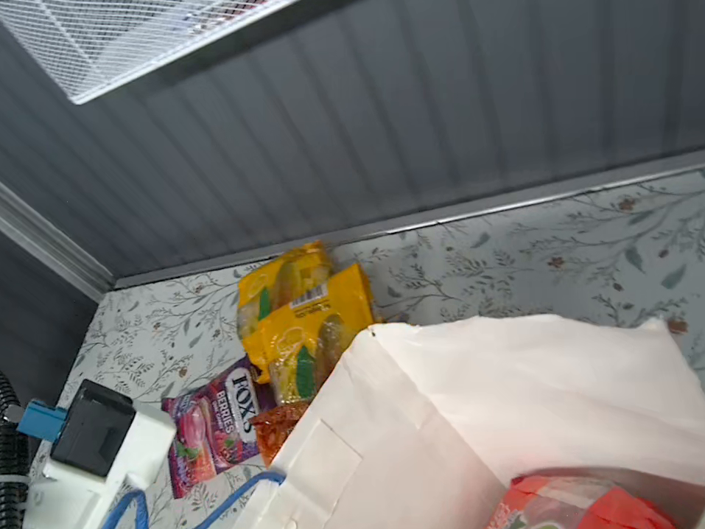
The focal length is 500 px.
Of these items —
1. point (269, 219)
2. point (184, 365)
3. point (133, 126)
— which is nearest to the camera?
point (133, 126)

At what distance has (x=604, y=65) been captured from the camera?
0.55 metres

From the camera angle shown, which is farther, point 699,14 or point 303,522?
point 699,14

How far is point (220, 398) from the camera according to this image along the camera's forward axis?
612 millimetres

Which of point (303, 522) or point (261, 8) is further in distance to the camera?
point (261, 8)

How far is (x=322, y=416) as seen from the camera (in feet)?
0.89

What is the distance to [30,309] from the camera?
2.755ft

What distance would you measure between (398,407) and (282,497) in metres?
0.09

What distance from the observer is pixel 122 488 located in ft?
0.67

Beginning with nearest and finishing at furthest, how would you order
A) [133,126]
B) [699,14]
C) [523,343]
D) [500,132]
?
[523,343] → [699,14] → [500,132] → [133,126]

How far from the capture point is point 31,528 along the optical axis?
19.0 centimetres

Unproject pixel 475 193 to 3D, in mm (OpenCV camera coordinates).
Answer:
(159, -85, 694)

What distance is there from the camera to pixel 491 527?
30.2 cm

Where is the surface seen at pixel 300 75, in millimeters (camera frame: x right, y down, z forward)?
(-64, -199, 587)

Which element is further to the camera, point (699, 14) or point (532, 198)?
point (532, 198)

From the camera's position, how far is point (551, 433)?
277 millimetres

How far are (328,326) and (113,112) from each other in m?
0.40

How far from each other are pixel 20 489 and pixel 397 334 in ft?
0.65

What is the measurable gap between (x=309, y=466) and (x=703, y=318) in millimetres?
406

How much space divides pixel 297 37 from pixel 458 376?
1.342 feet

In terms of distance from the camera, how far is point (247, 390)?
2.000ft

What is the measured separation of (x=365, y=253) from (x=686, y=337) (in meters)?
0.37

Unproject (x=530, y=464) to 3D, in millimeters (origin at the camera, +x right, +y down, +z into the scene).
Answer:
(109, 118, 310)
